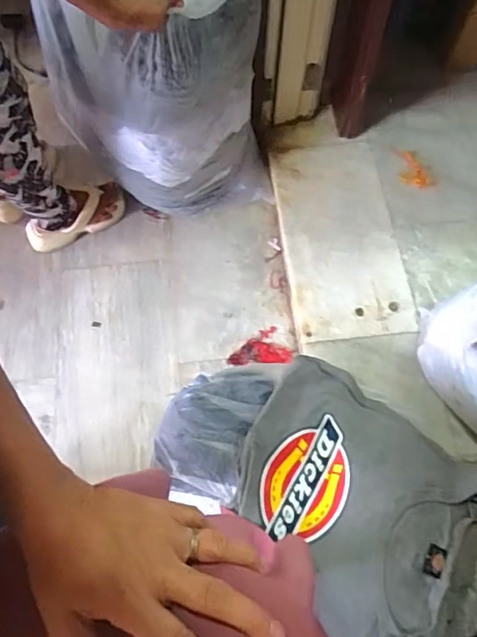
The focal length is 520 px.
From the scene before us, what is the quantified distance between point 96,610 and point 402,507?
59.1cm

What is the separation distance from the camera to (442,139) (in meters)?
1.449

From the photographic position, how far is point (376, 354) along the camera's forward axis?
4.183 feet

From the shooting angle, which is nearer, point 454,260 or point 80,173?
point 454,260

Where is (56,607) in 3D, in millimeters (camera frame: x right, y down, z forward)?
(-114, 180, 341)

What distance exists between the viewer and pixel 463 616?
0.837 meters

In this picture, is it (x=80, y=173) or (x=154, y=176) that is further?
(x=80, y=173)

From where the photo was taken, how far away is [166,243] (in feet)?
4.586

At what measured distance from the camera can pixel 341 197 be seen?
1.423 meters

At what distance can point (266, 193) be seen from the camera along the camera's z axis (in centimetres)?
145.6

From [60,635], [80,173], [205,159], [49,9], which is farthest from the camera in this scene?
[80,173]

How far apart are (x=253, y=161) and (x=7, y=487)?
3.900ft

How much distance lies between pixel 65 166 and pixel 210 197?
48.1cm

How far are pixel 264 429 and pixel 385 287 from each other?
641 millimetres

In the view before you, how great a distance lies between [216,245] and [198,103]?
0.452m

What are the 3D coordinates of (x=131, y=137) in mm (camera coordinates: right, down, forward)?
(-236, -400, 1123)

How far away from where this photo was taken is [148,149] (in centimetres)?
113.1

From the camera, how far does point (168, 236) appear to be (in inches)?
55.40

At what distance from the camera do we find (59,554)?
1.143ft

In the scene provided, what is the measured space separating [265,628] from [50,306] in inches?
45.70

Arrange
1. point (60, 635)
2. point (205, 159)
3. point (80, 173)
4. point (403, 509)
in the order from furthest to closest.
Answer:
point (80, 173), point (205, 159), point (403, 509), point (60, 635)

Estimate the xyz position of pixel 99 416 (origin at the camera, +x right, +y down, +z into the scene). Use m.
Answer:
(-0.331, 0.230, 1.261)

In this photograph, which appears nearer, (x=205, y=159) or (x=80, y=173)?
(x=205, y=159)
